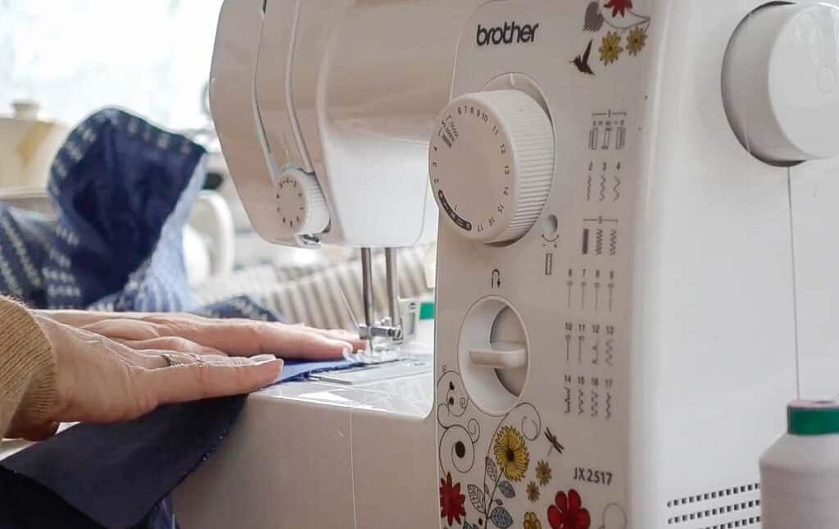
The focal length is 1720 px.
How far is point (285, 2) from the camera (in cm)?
73.3
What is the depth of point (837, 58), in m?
0.567
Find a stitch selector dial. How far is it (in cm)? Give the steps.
Pixel: (492, 164)
Edges: (487, 243), (497, 90)
Apparent span = √((497 − 487)² + (243 − 90)²) = 153 px
Physical span ≈ 5.2 cm
Distance = focal length × physical span / apparent span = 1720 × 5.2 / 153 = 58.5 cm
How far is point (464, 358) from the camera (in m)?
0.612
